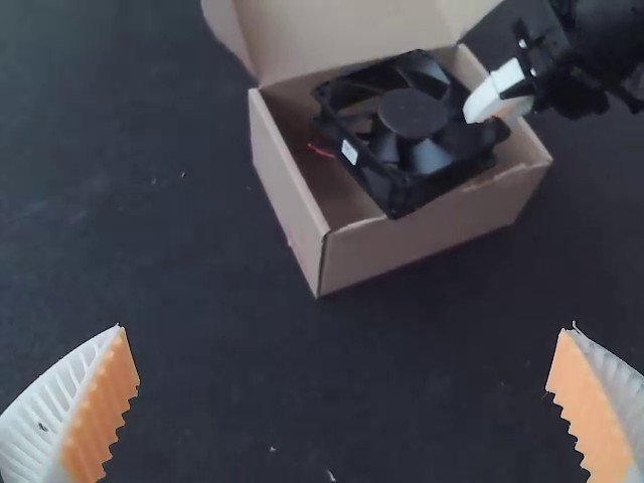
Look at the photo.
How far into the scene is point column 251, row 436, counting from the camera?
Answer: 33.6 cm
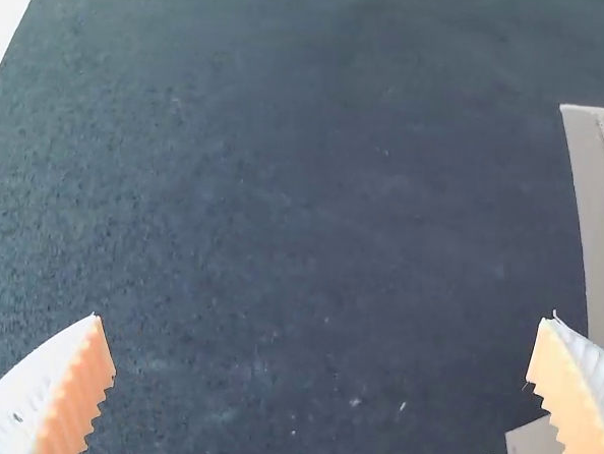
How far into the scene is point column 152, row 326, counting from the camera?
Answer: 29.9 cm
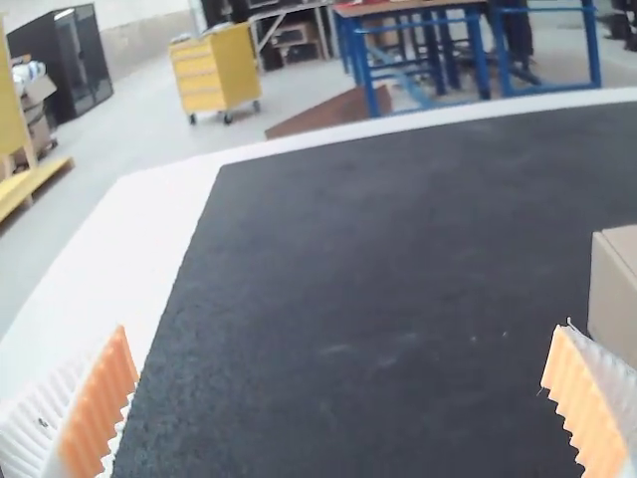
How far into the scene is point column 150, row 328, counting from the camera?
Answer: 52.0 cm
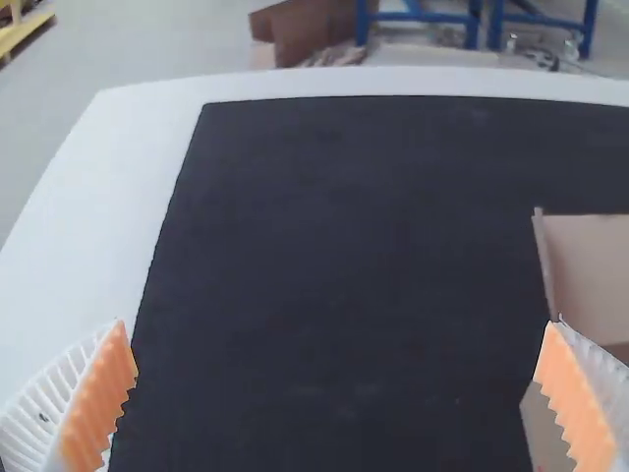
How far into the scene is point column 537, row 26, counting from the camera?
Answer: 349.8 cm
